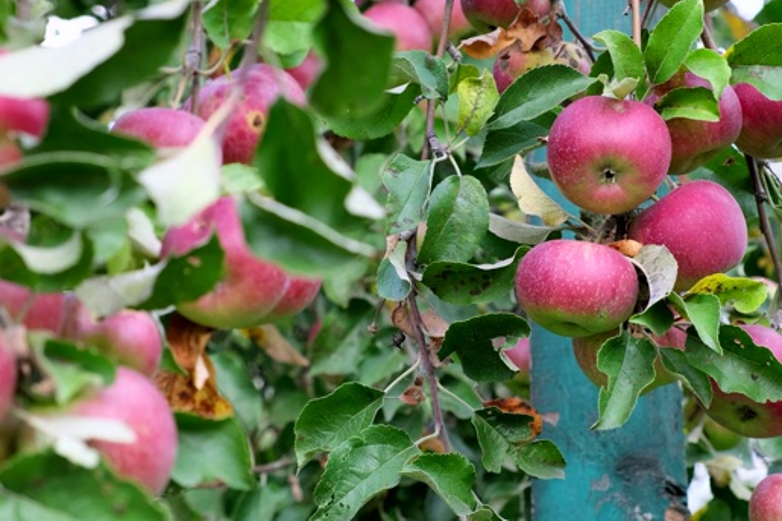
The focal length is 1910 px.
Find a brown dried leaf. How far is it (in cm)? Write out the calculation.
Position in the image: (513, 35)
Edges: (460, 49), (559, 26)
Size in pixels = √((559 - 460)² + (49 - 26)²) = 102 px
Real size ≈ 6.5 cm
Depth = focal length · real size / size in pixels = 1910 · 6.5 / 102 = 121.7 cm
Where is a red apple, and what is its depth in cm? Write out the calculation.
Position in the image: (240, 277)
Edges: (186, 224), (283, 316)
Size in pixels = √((283 - 186)² + (316 - 224)²) = 134 px
Real size ≈ 6.4 cm
Depth = focal length · real size / size in pixels = 1910 · 6.4 / 134 = 91.2 cm
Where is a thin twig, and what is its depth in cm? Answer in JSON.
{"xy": [773, 249], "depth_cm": 119.5}
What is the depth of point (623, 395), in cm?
104.5
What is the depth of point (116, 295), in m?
0.836
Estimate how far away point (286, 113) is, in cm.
77.4
